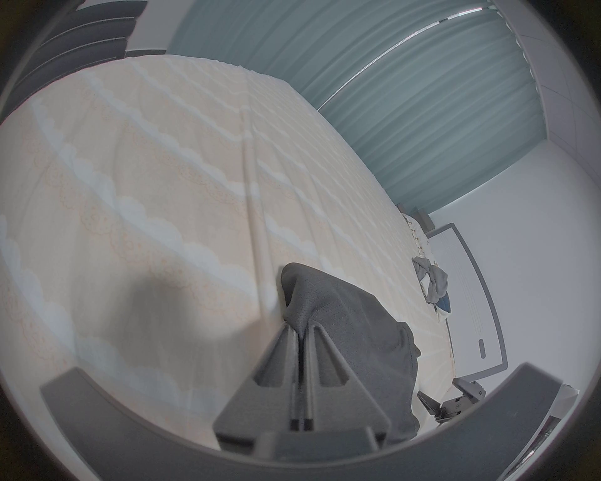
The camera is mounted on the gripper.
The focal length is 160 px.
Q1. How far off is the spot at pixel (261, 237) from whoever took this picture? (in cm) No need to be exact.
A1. ~13 centimetres

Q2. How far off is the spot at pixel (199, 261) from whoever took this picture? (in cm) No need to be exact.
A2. ~9 centimetres

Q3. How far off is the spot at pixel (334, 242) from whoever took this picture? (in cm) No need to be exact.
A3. ~22 centimetres

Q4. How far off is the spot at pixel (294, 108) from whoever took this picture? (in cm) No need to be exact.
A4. ~47 centimetres

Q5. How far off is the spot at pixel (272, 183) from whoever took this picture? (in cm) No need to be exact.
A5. ~18 centimetres

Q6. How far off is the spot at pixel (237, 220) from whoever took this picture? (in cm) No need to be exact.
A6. ~12 centimetres

